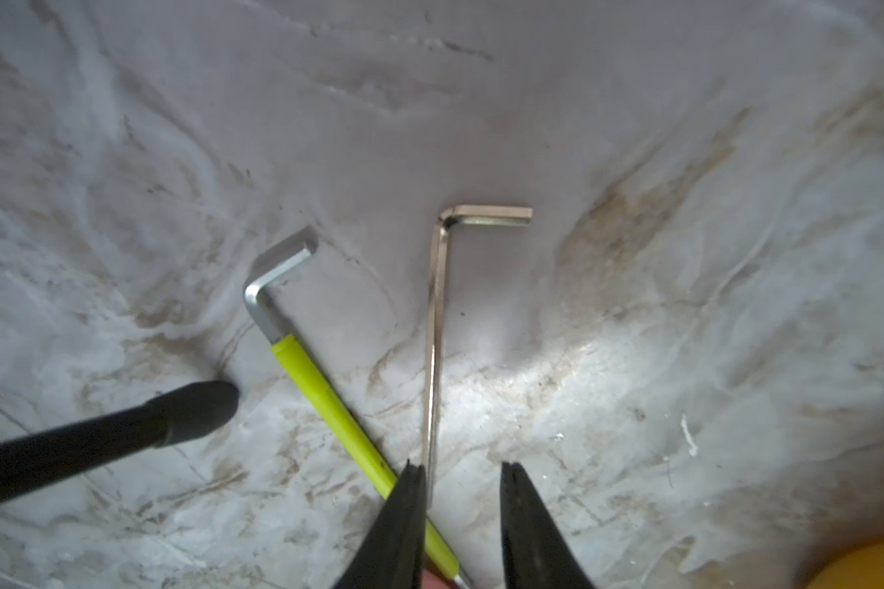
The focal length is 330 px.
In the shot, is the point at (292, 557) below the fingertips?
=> yes
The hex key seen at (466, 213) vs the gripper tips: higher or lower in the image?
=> higher
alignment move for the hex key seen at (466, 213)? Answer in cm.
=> 0.0 left, then 6.4 up
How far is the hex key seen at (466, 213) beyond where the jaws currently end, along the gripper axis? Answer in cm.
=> 3.4
